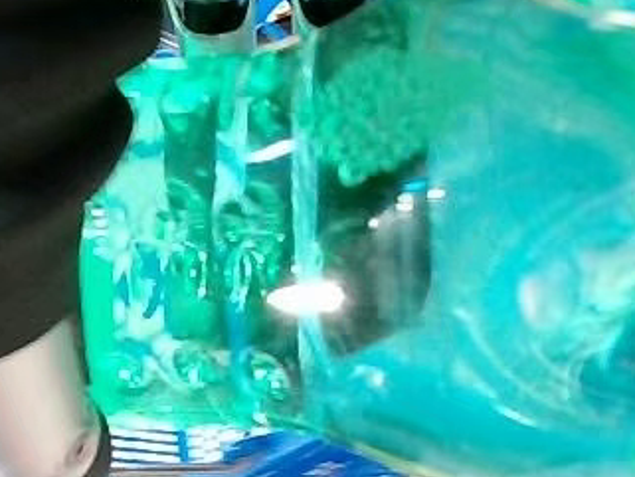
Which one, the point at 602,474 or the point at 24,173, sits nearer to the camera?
the point at 24,173

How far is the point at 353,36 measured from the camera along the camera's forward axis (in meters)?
0.099

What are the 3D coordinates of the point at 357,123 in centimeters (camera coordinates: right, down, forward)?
(0.6, -1.7, 9.7)

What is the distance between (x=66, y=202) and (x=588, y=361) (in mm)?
74

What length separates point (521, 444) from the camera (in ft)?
0.315

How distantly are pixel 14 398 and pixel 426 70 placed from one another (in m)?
0.075

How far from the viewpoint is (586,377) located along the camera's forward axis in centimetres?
9.3

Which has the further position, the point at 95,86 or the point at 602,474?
the point at 602,474

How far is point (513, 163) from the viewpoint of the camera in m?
0.093

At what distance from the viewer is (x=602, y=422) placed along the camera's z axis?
3.67 inches

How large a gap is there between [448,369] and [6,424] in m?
0.066

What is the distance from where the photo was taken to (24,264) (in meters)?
0.063

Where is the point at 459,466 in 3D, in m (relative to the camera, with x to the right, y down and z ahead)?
(0.022, 0.036, 0.099)

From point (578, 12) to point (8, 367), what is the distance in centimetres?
8.7

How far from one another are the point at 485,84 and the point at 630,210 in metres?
0.025

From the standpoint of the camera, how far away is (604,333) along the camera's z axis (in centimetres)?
9.3

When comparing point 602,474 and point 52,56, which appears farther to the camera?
point 602,474

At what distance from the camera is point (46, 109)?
54 millimetres

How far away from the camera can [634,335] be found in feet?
0.304

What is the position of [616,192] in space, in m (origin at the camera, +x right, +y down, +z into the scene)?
(0.038, -0.005, 0.089)

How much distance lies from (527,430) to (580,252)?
0.027 meters
